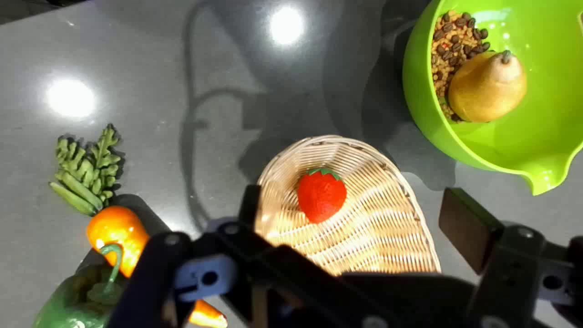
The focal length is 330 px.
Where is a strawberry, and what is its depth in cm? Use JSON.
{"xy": [321, 195], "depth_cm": 29.3}
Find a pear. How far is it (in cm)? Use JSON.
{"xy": [487, 88], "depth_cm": 30.0}
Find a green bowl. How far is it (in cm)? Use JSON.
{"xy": [421, 105], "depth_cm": 28.6}
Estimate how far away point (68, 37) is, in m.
0.288
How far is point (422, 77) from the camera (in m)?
0.270
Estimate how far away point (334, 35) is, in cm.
33.9
